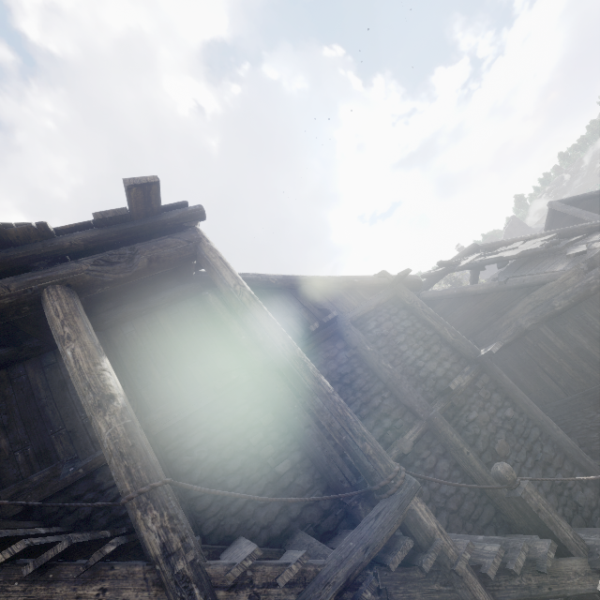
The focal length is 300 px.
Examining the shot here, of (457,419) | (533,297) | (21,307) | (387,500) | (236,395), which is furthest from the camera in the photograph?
(533,297)

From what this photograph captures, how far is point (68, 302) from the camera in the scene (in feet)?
13.5

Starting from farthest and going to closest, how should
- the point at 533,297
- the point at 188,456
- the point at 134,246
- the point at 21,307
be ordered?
the point at 533,297 > the point at 188,456 > the point at 134,246 > the point at 21,307

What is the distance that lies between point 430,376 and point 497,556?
4.17 m

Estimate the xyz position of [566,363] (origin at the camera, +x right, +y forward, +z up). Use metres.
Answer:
(7.89, 8.88, -1.87)

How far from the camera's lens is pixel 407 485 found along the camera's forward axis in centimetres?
365

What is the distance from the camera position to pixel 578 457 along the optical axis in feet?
22.5

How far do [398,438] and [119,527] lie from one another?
5.08 m

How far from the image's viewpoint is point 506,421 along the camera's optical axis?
6.98 m

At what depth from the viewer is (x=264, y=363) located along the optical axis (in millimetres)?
6418

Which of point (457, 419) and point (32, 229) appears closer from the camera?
point (32, 229)

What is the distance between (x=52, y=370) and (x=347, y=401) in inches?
227

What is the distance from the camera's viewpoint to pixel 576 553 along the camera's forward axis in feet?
12.0

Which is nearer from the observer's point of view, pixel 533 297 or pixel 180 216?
pixel 180 216

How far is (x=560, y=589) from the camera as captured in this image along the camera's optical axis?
3.40 meters

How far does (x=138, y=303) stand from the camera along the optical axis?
6625 mm

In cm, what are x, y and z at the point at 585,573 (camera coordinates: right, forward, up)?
(337, 354, -323)

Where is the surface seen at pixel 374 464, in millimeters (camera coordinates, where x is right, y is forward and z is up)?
(926, 3727, -2044)

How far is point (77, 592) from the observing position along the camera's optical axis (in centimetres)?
262

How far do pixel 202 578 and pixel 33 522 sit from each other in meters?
3.02

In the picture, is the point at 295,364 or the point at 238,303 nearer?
the point at 295,364

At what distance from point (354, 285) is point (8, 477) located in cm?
782

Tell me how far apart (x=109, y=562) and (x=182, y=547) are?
2.20 feet
